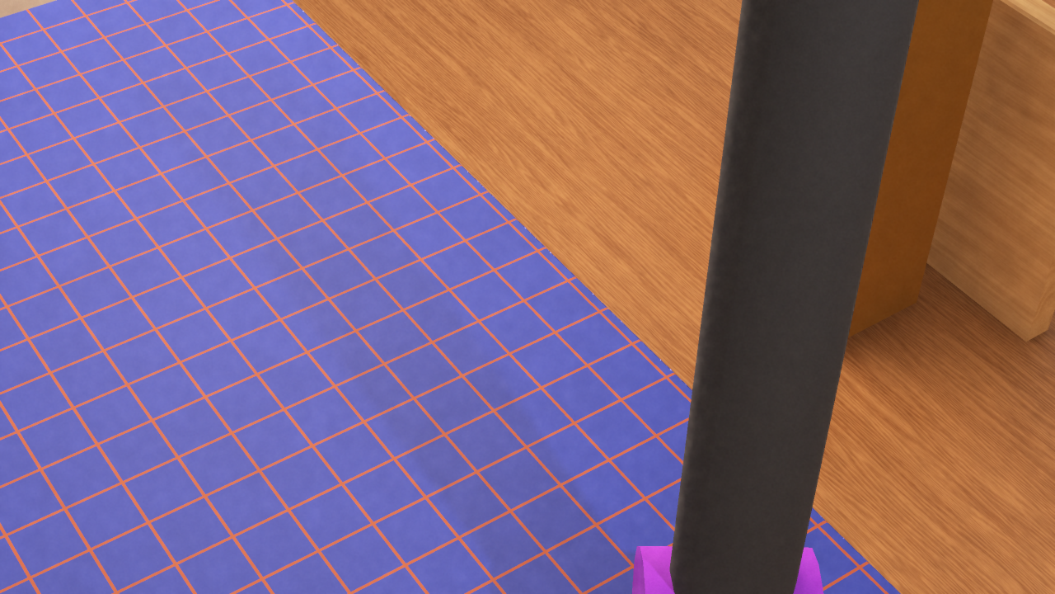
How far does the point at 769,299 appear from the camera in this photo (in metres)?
0.694

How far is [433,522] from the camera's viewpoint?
1105 millimetres

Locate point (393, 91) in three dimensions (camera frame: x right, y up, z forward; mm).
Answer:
(-242, 369, 2985)

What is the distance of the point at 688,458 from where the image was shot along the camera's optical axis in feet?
2.618

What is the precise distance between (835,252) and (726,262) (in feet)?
0.157

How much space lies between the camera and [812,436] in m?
0.757

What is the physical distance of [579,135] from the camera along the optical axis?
2.904m

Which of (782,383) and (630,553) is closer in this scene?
(782,383)

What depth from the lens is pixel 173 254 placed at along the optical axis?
129.3 centimetres

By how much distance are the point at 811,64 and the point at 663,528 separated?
21.54 inches

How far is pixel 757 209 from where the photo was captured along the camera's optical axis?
669 millimetres

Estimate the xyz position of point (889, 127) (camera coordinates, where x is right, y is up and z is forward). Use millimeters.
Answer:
(142, 67, 650)

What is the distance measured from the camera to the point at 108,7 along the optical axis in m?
1.541

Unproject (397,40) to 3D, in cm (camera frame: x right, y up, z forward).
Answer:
(-24.3, 48.2, 310.4)

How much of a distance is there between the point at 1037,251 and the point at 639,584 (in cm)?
172.0

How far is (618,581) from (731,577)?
0.865 ft

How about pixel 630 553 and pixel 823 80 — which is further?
pixel 630 553

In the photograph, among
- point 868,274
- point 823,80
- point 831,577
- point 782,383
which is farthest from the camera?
point 868,274

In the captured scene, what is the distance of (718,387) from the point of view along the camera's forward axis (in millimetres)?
744

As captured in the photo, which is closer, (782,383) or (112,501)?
(782,383)

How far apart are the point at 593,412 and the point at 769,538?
39.3 centimetres

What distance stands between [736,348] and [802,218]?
0.268ft

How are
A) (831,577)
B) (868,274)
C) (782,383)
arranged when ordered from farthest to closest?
(868,274) → (831,577) → (782,383)
